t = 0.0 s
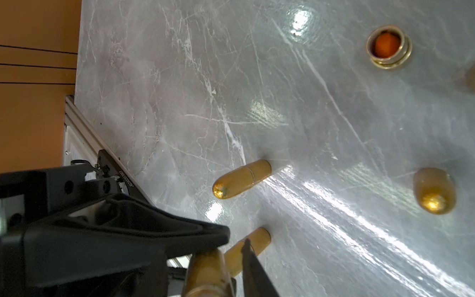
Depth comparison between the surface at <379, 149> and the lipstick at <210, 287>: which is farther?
The surface at <379, 149>.
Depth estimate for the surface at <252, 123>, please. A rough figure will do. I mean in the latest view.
244 millimetres.
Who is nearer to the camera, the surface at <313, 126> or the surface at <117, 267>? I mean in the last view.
The surface at <117, 267>.
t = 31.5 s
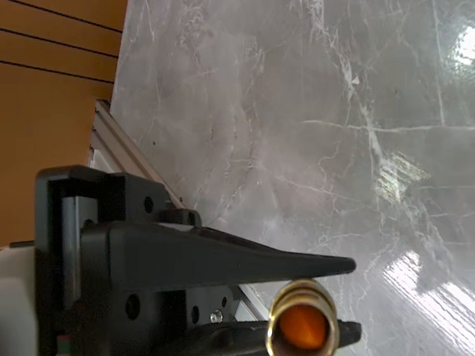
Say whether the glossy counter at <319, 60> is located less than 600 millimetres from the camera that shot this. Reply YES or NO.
YES.
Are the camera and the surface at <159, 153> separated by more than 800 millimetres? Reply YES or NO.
NO.
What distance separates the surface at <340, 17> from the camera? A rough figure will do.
266 millimetres.
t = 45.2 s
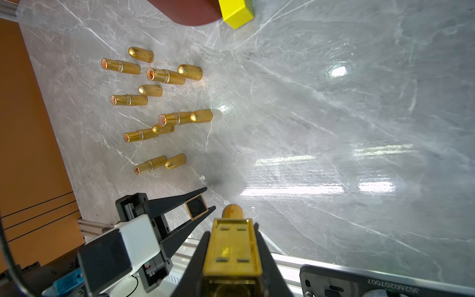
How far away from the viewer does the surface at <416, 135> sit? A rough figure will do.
160 millimetres.
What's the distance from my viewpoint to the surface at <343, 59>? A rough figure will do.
175 millimetres.
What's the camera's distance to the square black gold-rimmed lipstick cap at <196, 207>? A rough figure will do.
222 millimetres.
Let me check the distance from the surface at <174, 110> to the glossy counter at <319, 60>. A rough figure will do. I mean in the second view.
218 millimetres.
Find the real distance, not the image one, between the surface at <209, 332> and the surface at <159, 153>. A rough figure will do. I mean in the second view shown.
349 millimetres.
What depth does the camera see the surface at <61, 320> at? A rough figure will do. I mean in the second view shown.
129 millimetres.
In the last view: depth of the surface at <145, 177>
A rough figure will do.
387 millimetres.
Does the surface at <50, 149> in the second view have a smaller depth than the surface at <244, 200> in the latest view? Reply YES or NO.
NO.
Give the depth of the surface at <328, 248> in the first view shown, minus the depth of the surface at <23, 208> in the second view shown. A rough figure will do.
-438 millimetres.
